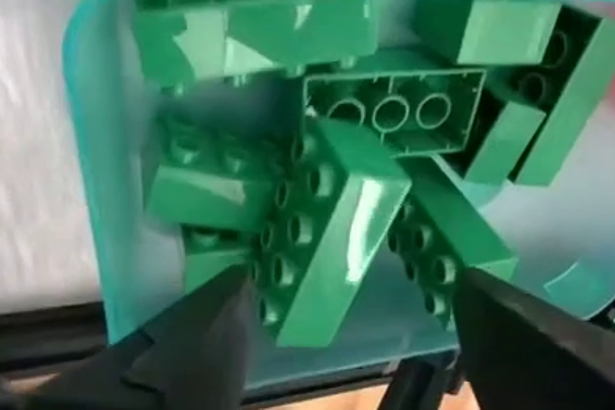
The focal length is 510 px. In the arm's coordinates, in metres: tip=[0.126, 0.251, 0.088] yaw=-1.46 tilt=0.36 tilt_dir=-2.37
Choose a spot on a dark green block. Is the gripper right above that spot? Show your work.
Dark green block: at (446, 241)
Where the gripper would land: (332, 213)
Gap right in the picture ≈ 0.043 m
Gap up in the picture ≈ -0.030 m
Picture right, in the arm's axes = (cos(yaw), sin(yaw)) = (cos(-1.46), sin(-1.46)) = (0.111, -0.994)
Picture up, in the arm's axes = (-sin(yaw), cos(yaw)) = (0.994, 0.111)
Move = gap right · picture right + gap up · picture up = 0.043 · (0.111, -0.994) + (-0.030) · (0.994, 0.111) = (-0.025, -0.046) m
New position = tip + move = (0.126, 0.251) + (-0.025, -0.046) = (0.101, 0.205) m
Distance to move = √((-0.025)² + (-0.046)²) = 0.052 m
Lined up (within 0.02 m)? 0.052 ≥ 0.02, so no
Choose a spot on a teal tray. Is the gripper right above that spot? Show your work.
Teal tray: at (579, 225)
Where the gripper would land: (332, 213)
Gap right in the picture ≈ 0.114 m
Gap up in the picture ≈ -0.052 m
Picture right, in the arm's axes = (cos(yaw), sin(yaw)) = (cos(-1.46), sin(-1.46)) = (0.111, -0.994)
Picture up, in the arm's axes = (-sin(yaw), cos(yaw)) = (0.994, 0.111)
Move = gap right · picture right + gap up · picture up = 0.114 · (0.111, -0.994) + (-0.052) · (0.994, 0.111) = (-0.039, -0.119) m
New position = tip + move = (0.126, 0.251) + (-0.039, -0.119) = (0.087, 0.132) m
Distance to move = √((-0.039)² + (-0.119)²) = 0.125 m
Lined up (within 0.02 m)? 0.125 ≥ 0.02, so no
